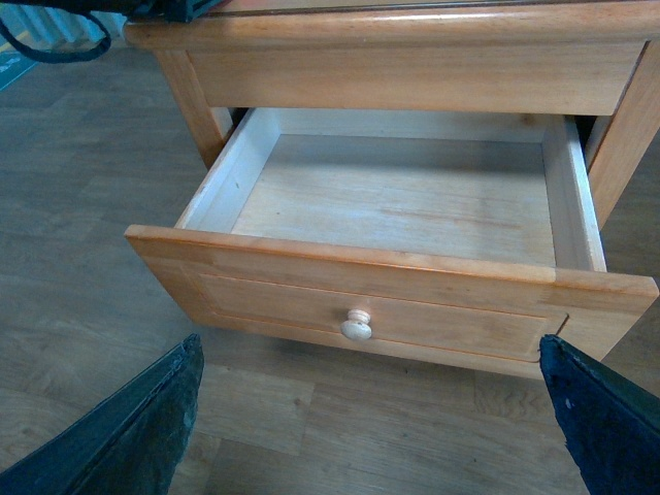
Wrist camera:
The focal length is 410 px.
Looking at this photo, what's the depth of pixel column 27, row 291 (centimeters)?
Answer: About 85.9 cm.
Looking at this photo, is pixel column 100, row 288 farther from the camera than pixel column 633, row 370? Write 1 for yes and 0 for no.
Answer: 1
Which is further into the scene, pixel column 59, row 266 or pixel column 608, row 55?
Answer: Pixel column 59, row 266.
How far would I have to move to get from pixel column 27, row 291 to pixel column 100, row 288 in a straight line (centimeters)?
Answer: About 17.2 cm.
